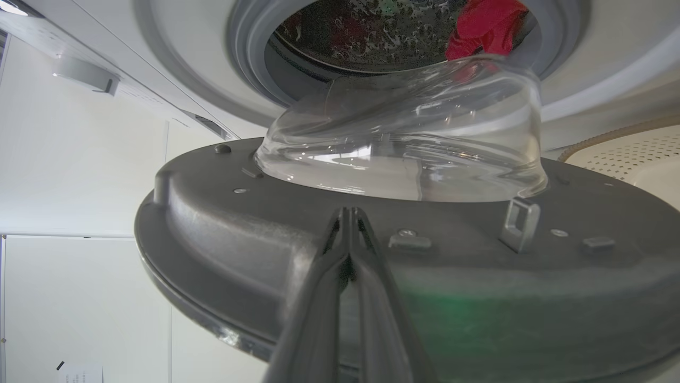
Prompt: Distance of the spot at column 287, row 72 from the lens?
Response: 30.6 centimeters

